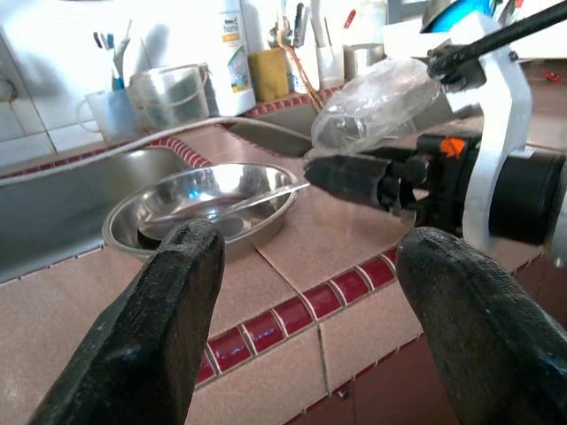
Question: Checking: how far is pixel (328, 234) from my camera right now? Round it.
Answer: 25 cm.

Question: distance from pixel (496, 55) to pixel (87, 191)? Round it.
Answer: 57 cm.

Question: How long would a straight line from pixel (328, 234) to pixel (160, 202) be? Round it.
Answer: 15 cm.

